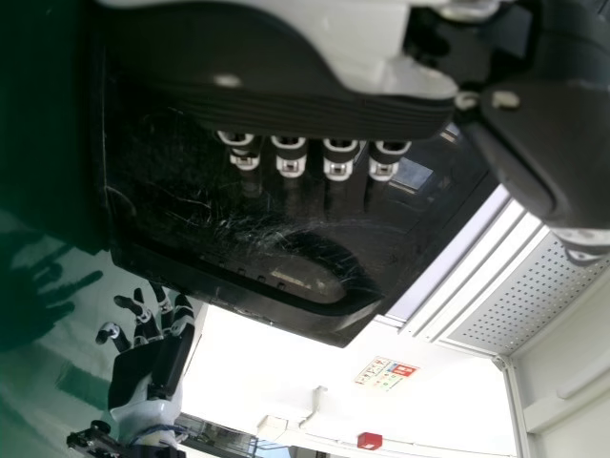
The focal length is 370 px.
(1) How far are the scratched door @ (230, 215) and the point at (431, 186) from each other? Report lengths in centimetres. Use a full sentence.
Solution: The distance separating the scratched door @ (230, 215) and the point at (431, 186) is roughly 13 cm.
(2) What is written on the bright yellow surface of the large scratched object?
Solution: The scratched object is black, not yellow.
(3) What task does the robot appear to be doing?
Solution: Reaching toward a scratched black object
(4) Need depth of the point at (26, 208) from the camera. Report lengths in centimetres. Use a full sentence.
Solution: The camera sees the point at (26, 208) at a depth of 19 cm.
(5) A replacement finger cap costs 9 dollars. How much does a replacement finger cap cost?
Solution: 9 dollars
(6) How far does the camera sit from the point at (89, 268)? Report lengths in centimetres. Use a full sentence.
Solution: The point at (89, 268) is at a depth of 29 cm.
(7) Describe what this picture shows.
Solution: A robot hand with black and silver fingers is over a scratched, glossy black object, with another robotic hand at the lower left, a green surface, and a bright white room behind.
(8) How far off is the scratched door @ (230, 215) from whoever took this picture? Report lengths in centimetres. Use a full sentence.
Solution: The range from the camera to the scratched door @ (230, 215) is 24 cm.
